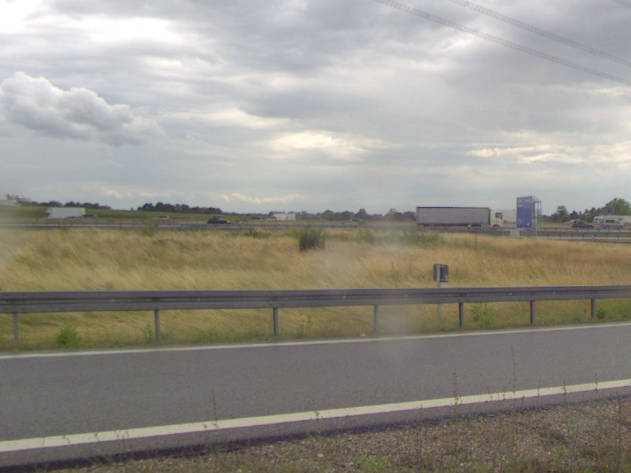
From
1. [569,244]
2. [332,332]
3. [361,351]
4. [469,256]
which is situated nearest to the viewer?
[361,351]

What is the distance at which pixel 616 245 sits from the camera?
48.1 metres

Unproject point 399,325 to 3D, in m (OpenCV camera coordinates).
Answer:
(1.59, 1.62, 13.32)

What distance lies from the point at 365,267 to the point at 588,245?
2897 centimetres

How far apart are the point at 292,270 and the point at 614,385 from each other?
21.3 metres

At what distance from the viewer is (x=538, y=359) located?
8672 mm

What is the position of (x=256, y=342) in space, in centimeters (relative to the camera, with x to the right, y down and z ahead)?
(-83, 149, 1058)

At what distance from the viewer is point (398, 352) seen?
948 centimetres

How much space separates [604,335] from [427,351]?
141 inches

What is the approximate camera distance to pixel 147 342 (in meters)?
10.7

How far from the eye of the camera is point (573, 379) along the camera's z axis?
24.0 ft

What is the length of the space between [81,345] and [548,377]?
21.1ft

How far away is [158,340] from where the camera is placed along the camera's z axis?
1086 cm

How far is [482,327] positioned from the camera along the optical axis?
12828mm

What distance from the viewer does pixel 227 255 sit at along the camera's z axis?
35613 mm

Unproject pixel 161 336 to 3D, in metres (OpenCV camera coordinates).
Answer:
(-2.41, 1.54, 11.79)

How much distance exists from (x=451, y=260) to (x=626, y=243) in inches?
1052

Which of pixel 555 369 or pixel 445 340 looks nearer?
pixel 555 369

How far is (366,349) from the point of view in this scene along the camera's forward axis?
9766 mm

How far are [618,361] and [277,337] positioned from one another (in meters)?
5.25

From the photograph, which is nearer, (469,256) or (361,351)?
(361,351)

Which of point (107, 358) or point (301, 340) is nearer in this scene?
point (107, 358)

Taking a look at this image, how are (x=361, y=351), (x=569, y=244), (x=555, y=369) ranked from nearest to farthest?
(x=555, y=369)
(x=361, y=351)
(x=569, y=244)
